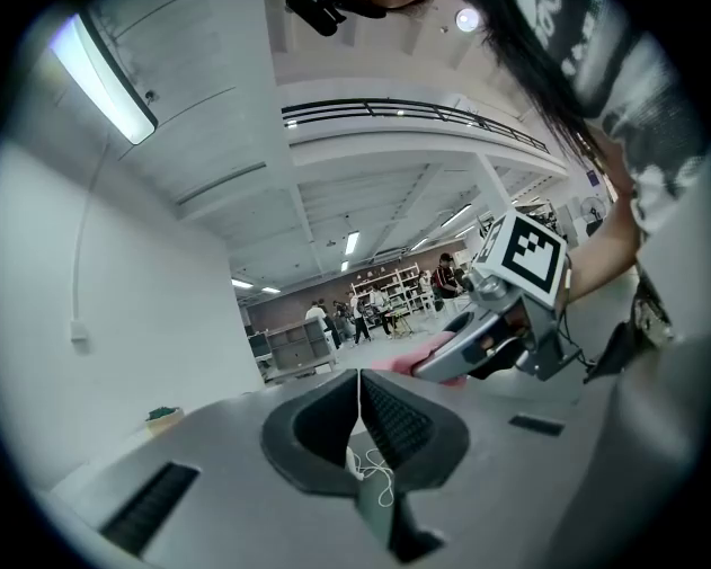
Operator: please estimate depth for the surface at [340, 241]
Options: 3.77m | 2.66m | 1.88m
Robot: 3.77m
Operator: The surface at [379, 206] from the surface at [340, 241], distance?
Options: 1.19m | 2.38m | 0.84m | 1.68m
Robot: 1.19m
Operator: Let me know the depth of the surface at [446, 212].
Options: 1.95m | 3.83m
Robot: 3.83m
